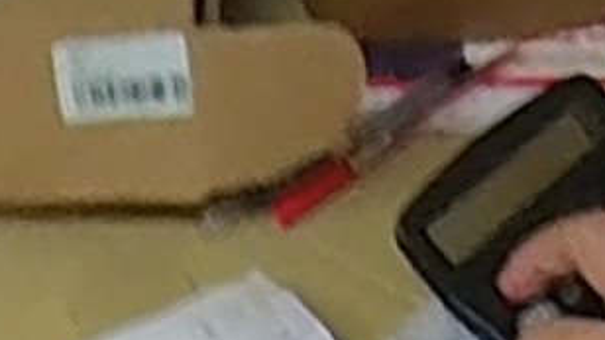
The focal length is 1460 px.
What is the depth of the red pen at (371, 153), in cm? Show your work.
Edges: (274, 222), (467, 64)
True span across the line of sight ~ 10.5 cm
Span in pixels = sqrt((467 - 274)**2 + (222 - 64)**2) = 249 px
Depth = focal length * true span / span in pixels = 1460 * 10.5 / 249 = 61.6 cm
